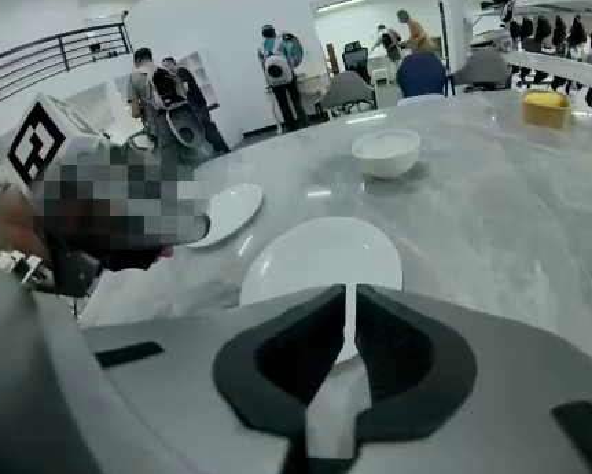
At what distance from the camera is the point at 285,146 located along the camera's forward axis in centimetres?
53.0

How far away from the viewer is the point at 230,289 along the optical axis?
0.245m

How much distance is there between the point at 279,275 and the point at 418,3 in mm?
6315

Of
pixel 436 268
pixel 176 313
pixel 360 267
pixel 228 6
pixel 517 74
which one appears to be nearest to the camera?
pixel 436 268

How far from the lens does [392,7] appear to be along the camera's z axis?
8.319 feet

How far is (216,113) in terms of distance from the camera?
131.87 inches

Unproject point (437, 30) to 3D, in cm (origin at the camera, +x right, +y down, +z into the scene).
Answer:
(323.0, -496.9, 262.3)

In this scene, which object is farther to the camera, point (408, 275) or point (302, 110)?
point (302, 110)

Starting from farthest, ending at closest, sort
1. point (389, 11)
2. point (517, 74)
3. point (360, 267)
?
point (389, 11) → point (517, 74) → point (360, 267)

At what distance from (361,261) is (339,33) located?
5.627m

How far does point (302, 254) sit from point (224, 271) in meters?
0.105

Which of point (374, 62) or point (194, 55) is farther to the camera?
point (374, 62)

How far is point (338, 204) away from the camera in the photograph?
0.274 m

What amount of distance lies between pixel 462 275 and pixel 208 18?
178.41 inches

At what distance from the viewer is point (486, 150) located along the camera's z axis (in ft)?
0.702

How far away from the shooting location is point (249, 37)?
2494mm

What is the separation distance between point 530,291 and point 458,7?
107.15 inches

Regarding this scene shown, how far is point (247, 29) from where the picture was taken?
7.853 feet

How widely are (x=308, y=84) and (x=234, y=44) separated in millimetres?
1624

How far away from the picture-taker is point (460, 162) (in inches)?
8.81

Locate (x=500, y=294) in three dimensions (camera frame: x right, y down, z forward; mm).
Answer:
(152, 57, 115)

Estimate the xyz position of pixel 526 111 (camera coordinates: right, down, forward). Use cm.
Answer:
(44.1, -22.1, 19.0)

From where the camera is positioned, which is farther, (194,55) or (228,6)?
(194,55)
